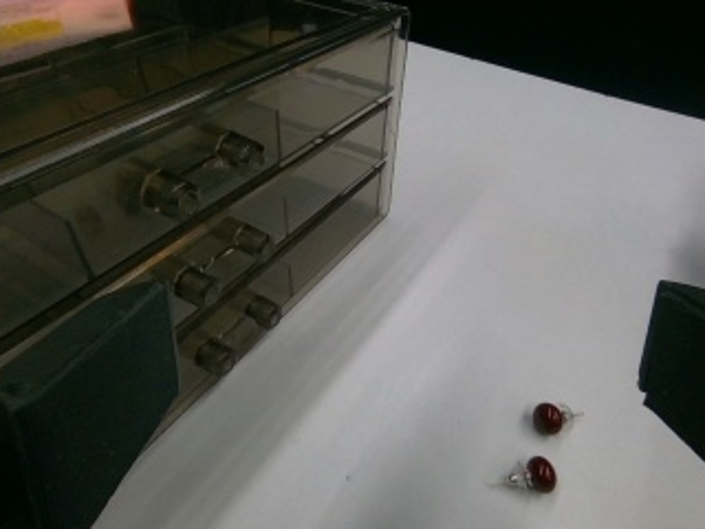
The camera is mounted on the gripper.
Is point 333,49 nearer the camera than point 373,168 is? (yes/no)
Answer:
yes
What depth does the camera see the earrings at 549,417 at in inches? Just the number.
Answer:
6.5
How far is point 139,195 from me, looking through this camera in inches? Just the number.
Answer:
4.8
I need to know: is point 142,413 nearer the camera than point 382,448 is? (yes/no)
Answer:
yes
Point 593,386 is how far from the camera in inches? Just the number.
Answer:
7.4
Depth reading at point 613,389 in inches? Just the number.
Answer:
7.3
distance the earrings at 549,417 and point 373,168
(in inches) Just the number.
Answer:
5.1
